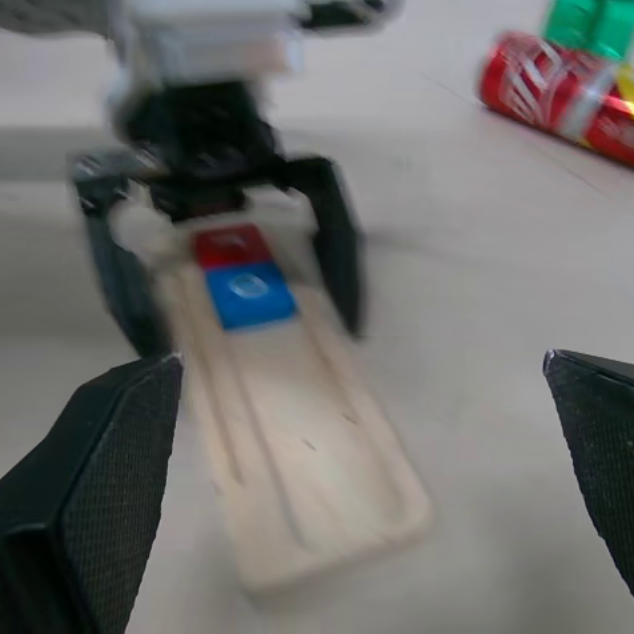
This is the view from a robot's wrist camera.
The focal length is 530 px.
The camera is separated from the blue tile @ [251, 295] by 21.1cm.
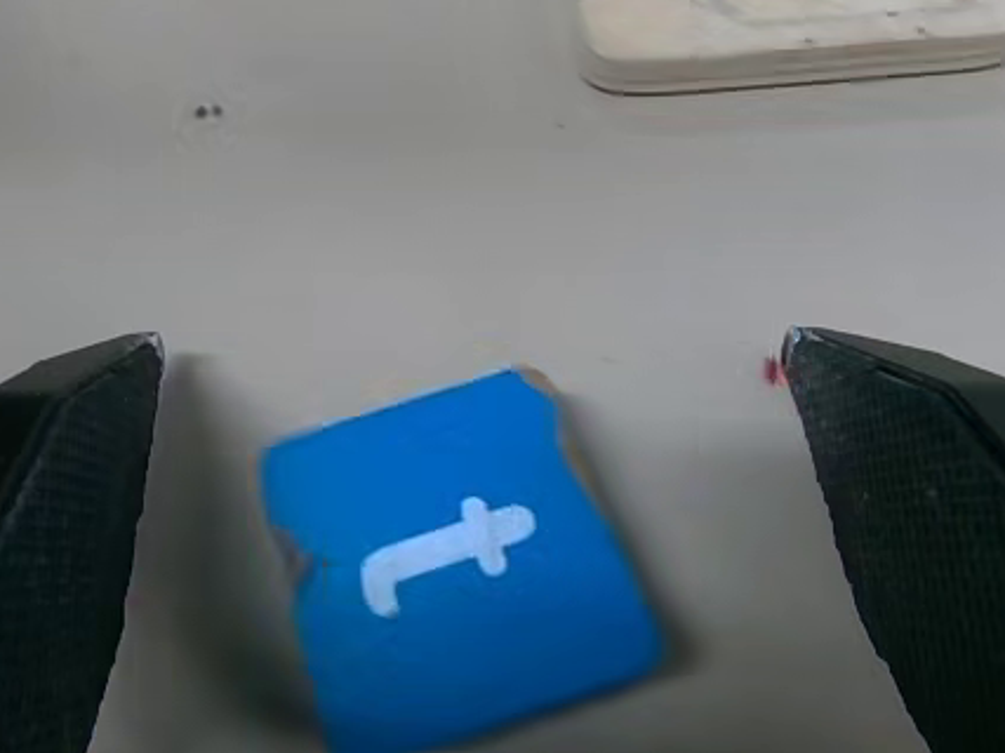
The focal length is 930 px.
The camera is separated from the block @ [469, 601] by 8.0cm.
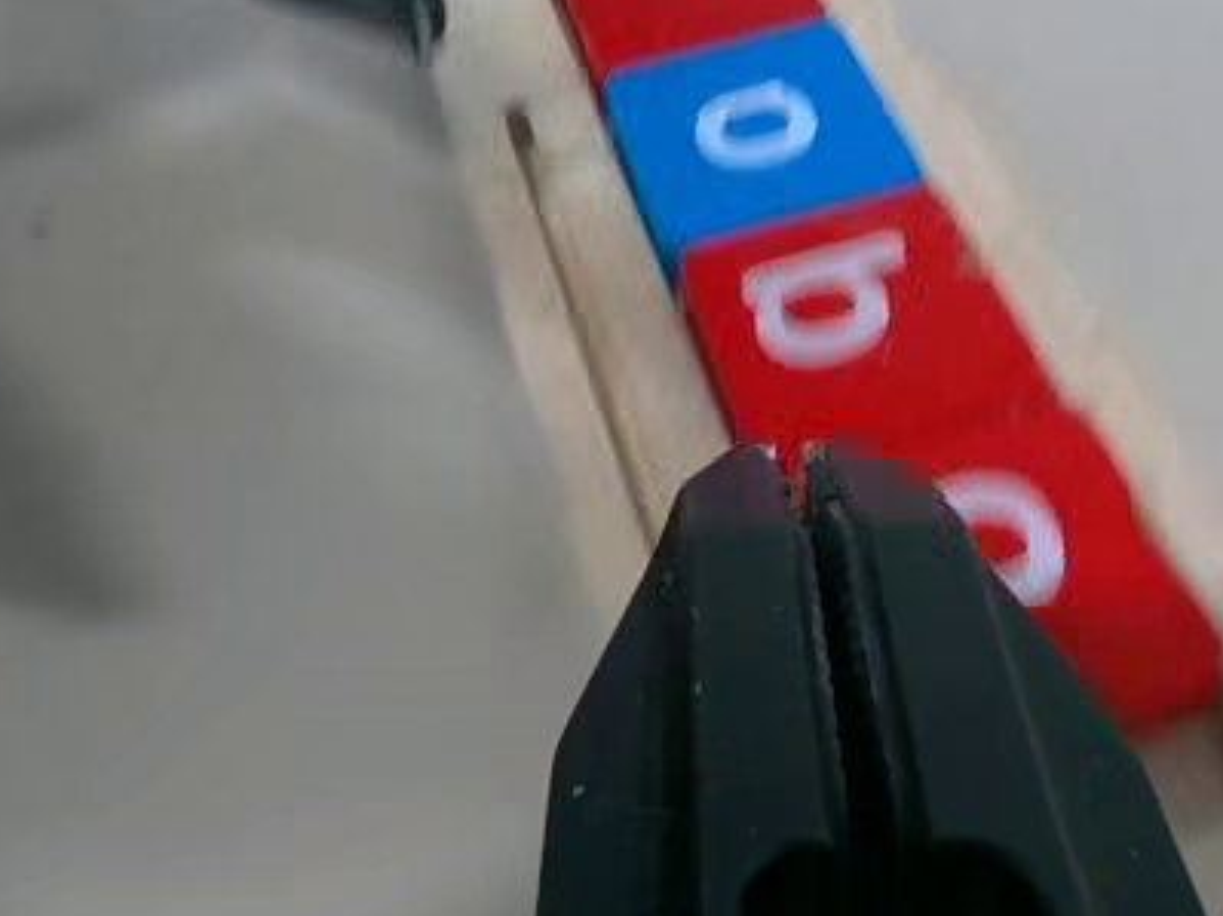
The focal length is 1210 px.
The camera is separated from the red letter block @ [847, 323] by 12.5cm.
